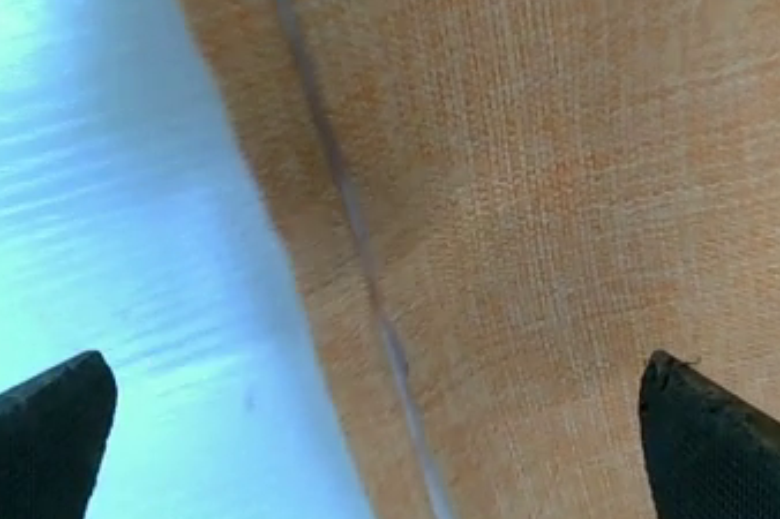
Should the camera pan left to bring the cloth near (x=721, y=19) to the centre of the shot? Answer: no
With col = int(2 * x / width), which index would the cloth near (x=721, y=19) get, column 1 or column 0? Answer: column 1
